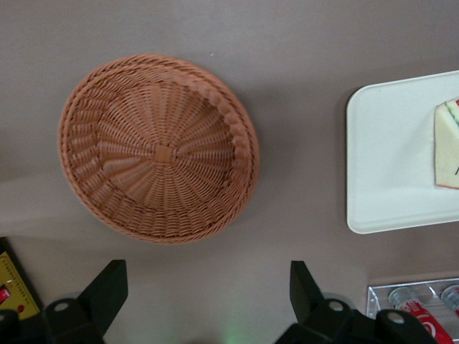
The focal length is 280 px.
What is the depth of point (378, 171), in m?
0.467
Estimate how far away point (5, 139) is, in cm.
45.0
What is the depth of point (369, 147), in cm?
44.9
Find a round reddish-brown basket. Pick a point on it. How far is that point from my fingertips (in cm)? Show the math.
Where the fingertips would meet: pixel (210, 264), depth ≈ 16.3 cm
Round reddish-brown basket: pixel (158, 143), depth ≈ 44.0 cm
Forward = object depth - fingertip depth = 44.0 - 16.3 = 27.7 cm
Right of the fingertips ≈ -10.3 cm
Down from the fingertips ≈ -10.3 cm
Distance = √(forward² + right² + down²) = √(27.7² + (-10.3)² + (-10.3)²) = 31.3 cm
